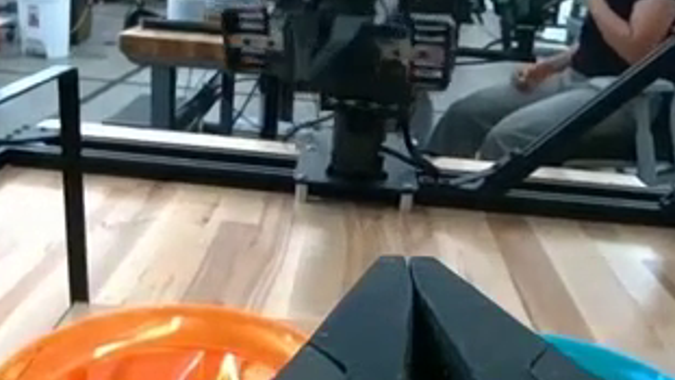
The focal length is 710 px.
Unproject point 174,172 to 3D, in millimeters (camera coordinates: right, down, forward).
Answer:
(-171, -19, 742)

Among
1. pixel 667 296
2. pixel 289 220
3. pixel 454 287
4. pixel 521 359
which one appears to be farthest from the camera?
pixel 289 220

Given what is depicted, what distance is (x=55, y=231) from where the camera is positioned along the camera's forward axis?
23.57 inches

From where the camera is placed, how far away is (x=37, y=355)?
0.325 meters

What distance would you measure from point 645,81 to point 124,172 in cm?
53.8

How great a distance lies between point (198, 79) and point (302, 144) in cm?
131.3

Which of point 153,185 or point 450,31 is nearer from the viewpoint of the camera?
point 450,31

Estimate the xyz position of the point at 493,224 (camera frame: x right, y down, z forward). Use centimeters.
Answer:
(15.7, 3.4, 70.3)

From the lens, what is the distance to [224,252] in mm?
591

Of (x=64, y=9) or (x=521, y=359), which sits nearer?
(x=521, y=359)

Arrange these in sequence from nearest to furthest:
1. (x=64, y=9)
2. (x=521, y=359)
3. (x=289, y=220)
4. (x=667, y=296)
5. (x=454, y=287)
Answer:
(x=521, y=359) < (x=454, y=287) < (x=667, y=296) < (x=289, y=220) < (x=64, y=9)

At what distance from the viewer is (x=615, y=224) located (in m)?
0.732

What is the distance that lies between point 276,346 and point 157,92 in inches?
59.48

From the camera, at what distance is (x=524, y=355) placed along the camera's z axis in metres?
0.072

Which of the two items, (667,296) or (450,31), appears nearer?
(450,31)

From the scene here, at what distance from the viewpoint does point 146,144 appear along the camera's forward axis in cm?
79.6

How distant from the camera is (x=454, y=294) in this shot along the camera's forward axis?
0.293 feet

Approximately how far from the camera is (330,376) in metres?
0.067

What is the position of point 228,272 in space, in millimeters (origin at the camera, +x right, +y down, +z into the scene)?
(-85, 64, 557)

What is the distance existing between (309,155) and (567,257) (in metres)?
0.298

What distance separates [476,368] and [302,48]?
0.464 metres

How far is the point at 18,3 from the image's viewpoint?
4.699 meters

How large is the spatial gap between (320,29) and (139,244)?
23.4 cm
